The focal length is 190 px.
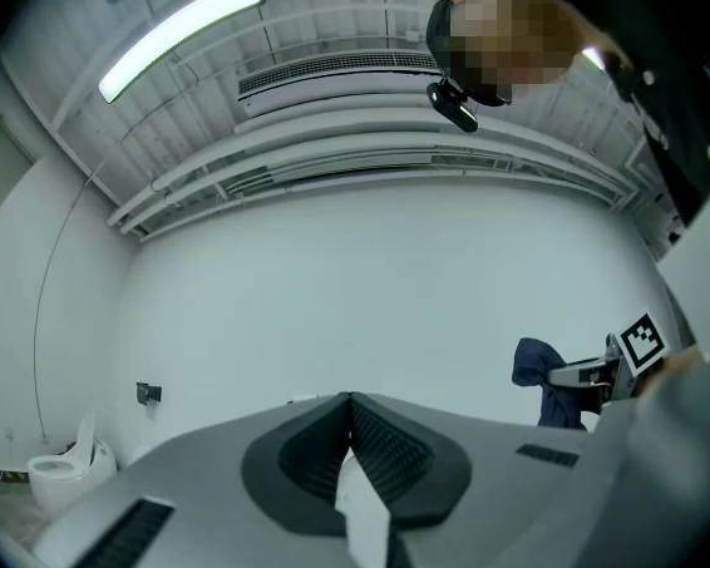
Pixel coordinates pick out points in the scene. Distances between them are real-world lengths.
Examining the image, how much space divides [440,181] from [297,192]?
1107mm

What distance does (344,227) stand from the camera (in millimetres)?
1155

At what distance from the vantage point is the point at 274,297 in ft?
3.175

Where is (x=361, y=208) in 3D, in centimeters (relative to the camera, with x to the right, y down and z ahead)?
(4.8, -50.1, 122.3)

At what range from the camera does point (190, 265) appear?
1.161 meters

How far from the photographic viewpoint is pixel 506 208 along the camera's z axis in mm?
1170

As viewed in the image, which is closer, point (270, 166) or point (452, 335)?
point (452, 335)

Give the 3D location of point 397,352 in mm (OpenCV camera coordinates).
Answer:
(187, 302, 791)

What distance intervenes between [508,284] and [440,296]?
0.431 metres

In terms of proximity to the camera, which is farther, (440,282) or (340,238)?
(340,238)

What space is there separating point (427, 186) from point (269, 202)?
47.63 inches

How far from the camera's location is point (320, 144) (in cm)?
104.4

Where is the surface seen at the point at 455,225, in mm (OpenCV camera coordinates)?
(635, -377, 1108)

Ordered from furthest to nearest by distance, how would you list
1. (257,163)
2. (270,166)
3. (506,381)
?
(270,166)
(257,163)
(506,381)

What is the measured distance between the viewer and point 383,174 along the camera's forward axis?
1.232 meters

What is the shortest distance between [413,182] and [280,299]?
1247 mm

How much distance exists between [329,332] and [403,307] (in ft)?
1.215

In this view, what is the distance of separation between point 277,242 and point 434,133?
49.06 inches

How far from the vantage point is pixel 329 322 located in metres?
0.880

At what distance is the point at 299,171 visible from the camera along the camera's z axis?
4.181 feet

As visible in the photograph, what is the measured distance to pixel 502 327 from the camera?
79.3 cm

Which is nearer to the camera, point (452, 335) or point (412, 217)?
point (452, 335)

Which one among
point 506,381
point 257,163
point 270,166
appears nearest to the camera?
point 506,381
